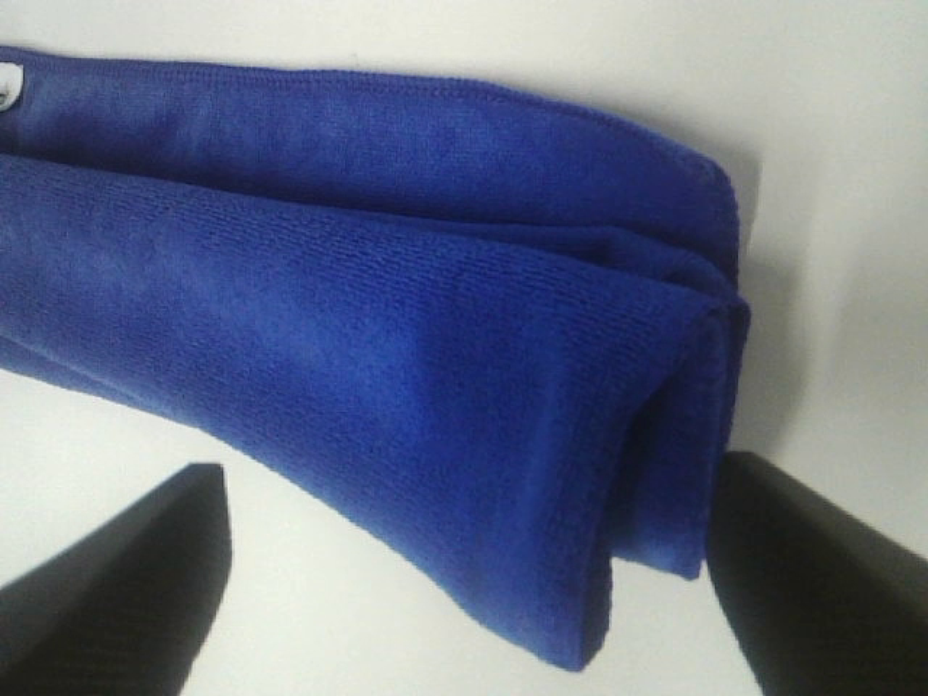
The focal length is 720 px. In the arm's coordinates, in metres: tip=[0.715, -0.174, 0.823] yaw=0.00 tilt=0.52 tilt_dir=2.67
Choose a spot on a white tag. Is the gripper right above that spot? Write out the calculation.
White tag: pixel (10, 73)
Going straight down, the gripper lands at: (594, 405)
Error right in the picture ≈ -0.198 m
Error up in the picture ≈ 0.095 m
Picture right, in the arm's axes = (cos(yaw), sin(yaw)) = (cos(0.00), sin(0.00)) = (1.000, 0.000)
Picture up, in the arm's axes = (-sin(yaw), cos(yaw)) = (0.000, 1.000)
Move = error right × picture right + error up × picture up = -0.198 × (1.000, 0.000) + 0.095 × (0.000, 1.000) = (-0.198, 0.095) m
New position = tip + move = (0.715, -0.174) + (-0.198, 0.095) = (0.517, -0.079) m
Distance to move = √((-0.198)² + 0.095²) = 0.220 m
Lined up (within 0.02 m)? 0.220 ≥ 0.02, so no
